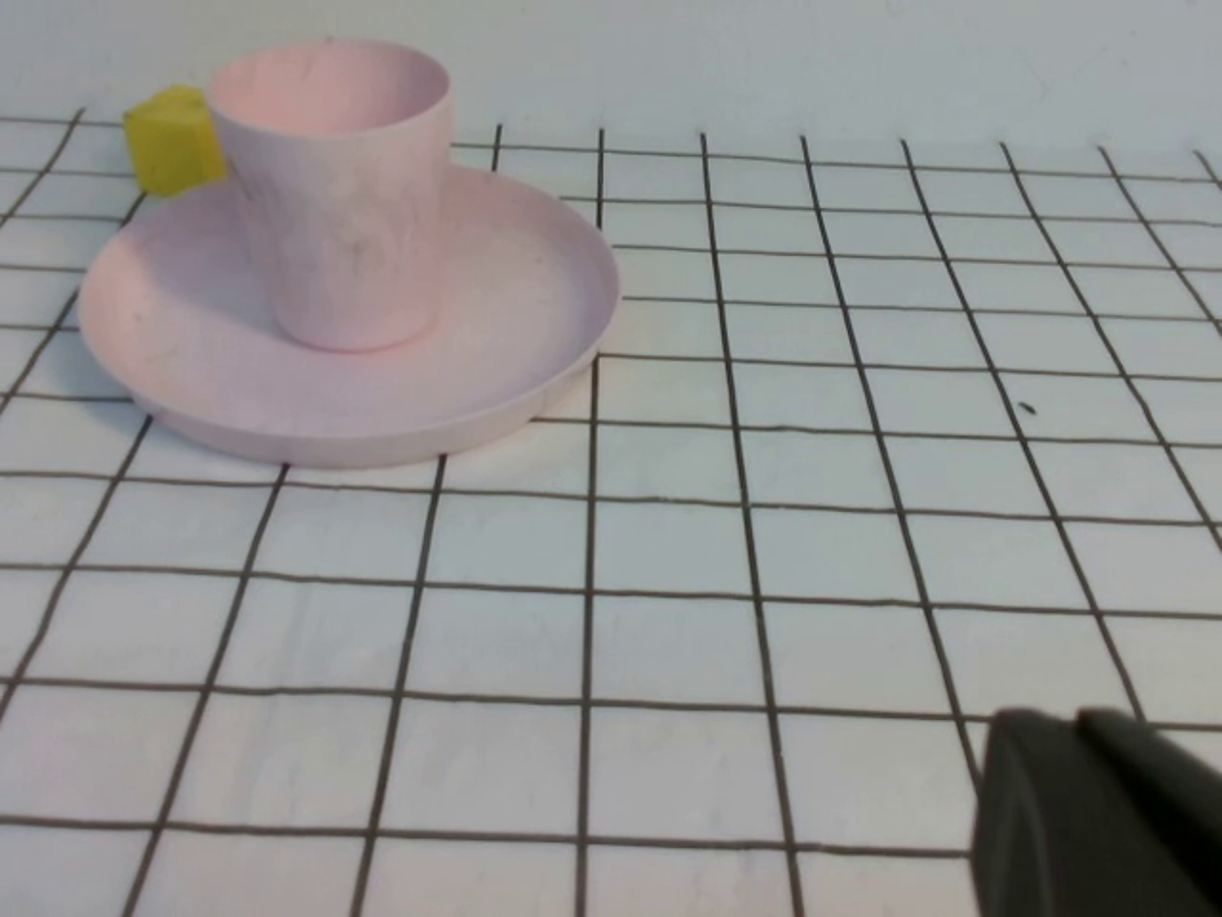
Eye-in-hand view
Prompt: the cup, width
Response: About 2.5 in.

Prompt: real length of the cup?
Response: About 4.3 in.

Prompt: which one is more distant the yellow cube or the cup
Response: The yellow cube.

Prompt: How far into the scene is the plate, counting from the camera?
Response: About 17.9 in.

